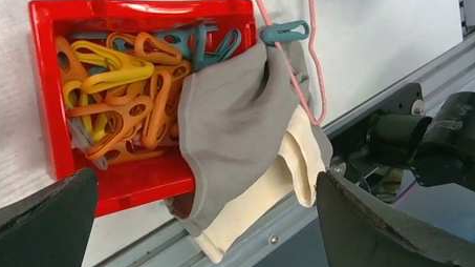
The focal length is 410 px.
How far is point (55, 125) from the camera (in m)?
0.217
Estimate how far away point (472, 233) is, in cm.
66.8
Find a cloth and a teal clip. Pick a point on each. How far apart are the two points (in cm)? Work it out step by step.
Cloth: pixel (300, 160), depth ~ 35.1 cm
Teal clip: pixel (283, 34), depth ~ 34.2 cm
Difference across the image ~ 10.6 cm
Depth difference = 35.1 - 34.2 = 0.9 cm
Straight-line distance = sqrt(difference across the image**2 + depth difference**2) = sqrt(10.6**2 + 0.9**2) = 10.6 cm
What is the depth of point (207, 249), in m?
0.368
